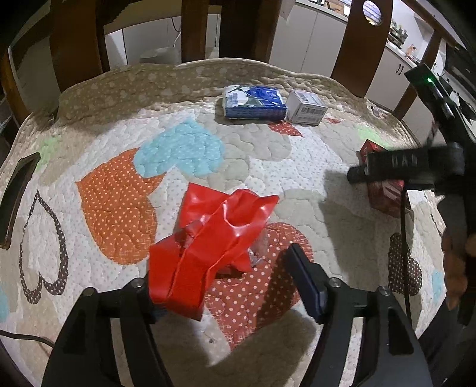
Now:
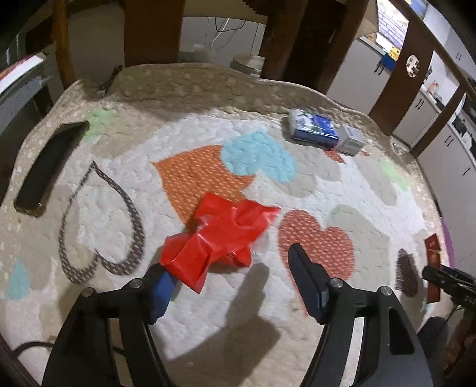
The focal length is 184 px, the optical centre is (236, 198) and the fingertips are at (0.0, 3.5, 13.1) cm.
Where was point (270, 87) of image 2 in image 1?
[193, 70]
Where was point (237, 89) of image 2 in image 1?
[160, 82]
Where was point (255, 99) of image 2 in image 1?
[181, 88]
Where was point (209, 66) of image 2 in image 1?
[127, 68]
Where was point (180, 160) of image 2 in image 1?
[98, 174]
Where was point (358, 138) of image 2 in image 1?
[314, 102]
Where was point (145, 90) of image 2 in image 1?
[81, 109]
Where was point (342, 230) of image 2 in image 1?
[292, 226]
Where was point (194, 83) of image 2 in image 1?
[120, 89]
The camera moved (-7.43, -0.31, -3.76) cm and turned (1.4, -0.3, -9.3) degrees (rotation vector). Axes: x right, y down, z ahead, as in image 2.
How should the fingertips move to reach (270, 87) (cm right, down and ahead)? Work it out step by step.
Same point in image 1: (193, 70)
Lens distortion: too large to triangulate
Depth by eye ≈ 22.3 cm
Right of the camera ≈ 4.7 cm
Down from the camera ≈ -15.7 cm
From the fingertips = (right, down, depth) - fingertips = (4.7, -15.7, 22.3) - (0.0, 3.5, 13.1) = (4.7, -19.2, 9.2) cm
Between the fingers? no
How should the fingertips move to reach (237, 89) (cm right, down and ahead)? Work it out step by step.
Same point in image 1: (160, 82)
Lens distortion: too large to triangulate
Depth by eye ≈ 23.2 cm
Right of the camera ≈ 0.1 cm
Down from the camera ≈ -15.8 cm
From the fingertips = (right, down, depth) - fingertips = (0.1, -15.8, 23.2) - (0.0, 3.5, 13.1) = (0.1, -19.3, 10.1) cm
Between the fingers? no
